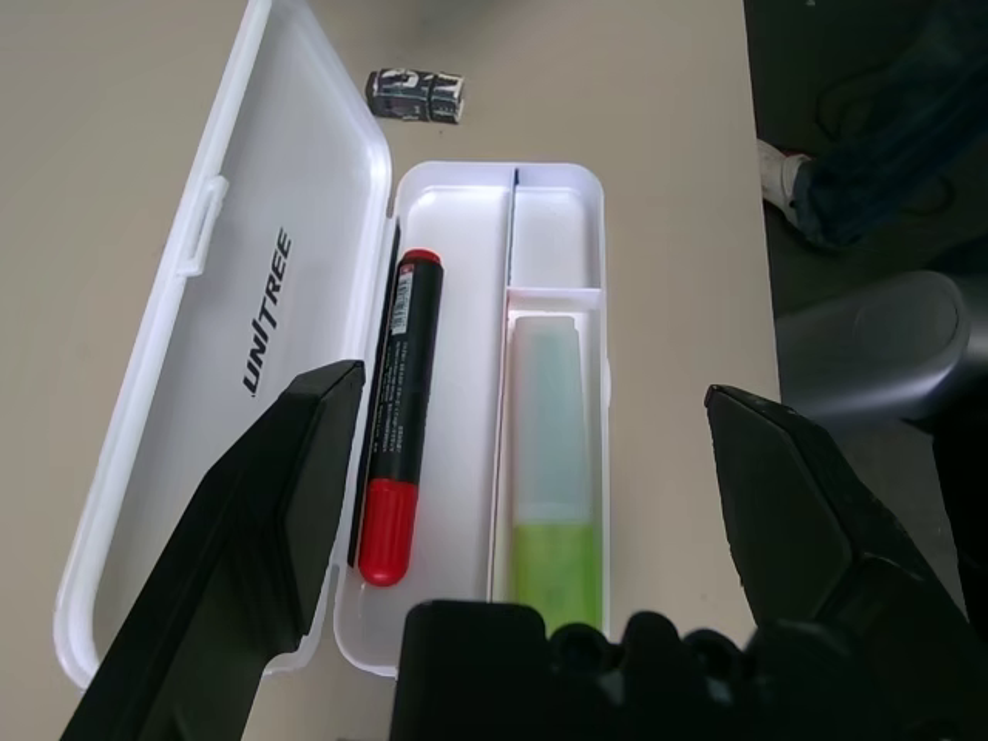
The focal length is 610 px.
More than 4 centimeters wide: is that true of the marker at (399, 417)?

Nope.

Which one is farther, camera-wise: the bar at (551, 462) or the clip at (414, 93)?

Farther: the clip

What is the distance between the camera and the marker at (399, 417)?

I'd say 21.7 centimeters.

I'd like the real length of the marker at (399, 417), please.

Roughly 12.6 centimeters.

